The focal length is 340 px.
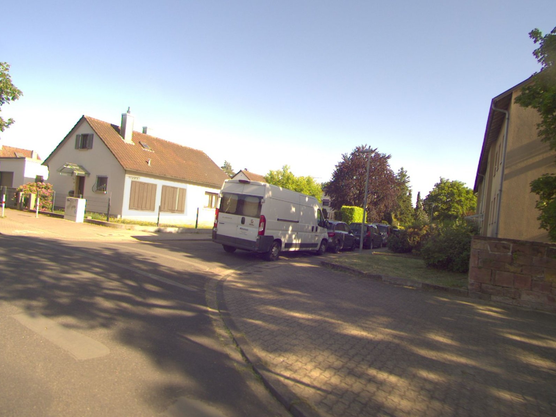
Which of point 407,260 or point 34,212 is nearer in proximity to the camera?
point 407,260

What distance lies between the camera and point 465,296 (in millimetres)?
7731

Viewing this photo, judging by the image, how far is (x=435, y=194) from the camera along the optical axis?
180 feet

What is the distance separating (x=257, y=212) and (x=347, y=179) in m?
40.1

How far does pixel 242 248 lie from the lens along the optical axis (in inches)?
428

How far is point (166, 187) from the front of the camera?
2304 centimetres

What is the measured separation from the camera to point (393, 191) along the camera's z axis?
49518 mm

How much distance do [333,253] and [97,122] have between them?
17541 mm

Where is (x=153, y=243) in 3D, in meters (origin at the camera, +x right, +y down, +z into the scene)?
(-4.74, 1.28, 13.21)

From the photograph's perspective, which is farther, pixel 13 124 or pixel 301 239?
pixel 13 124

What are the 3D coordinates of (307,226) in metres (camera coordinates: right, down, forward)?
(1.16, 0.67, 13.20)

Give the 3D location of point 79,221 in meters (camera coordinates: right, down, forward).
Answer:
(-9.33, 0.59, 16.50)

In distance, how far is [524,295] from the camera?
23.4 feet

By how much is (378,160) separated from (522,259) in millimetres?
43839

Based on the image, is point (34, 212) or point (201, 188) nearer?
point (34, 212)

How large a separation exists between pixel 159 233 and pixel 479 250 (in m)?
13.2

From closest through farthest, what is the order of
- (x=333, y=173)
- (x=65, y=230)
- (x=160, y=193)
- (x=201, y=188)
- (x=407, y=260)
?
1. (x=407, y=260)
2. (x=65, y=230)
3. (x=160, y=193)
4. (x=201, y=188)
5. (x=333, y=173)

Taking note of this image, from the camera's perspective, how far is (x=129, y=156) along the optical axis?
21.6m

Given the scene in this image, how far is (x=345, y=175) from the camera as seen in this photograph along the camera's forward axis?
1931 inches

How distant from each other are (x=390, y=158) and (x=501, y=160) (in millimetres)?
34191

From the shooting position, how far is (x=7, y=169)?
28409 mm

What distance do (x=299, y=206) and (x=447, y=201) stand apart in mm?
49232

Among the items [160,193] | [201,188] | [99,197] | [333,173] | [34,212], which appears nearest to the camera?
[34,212]
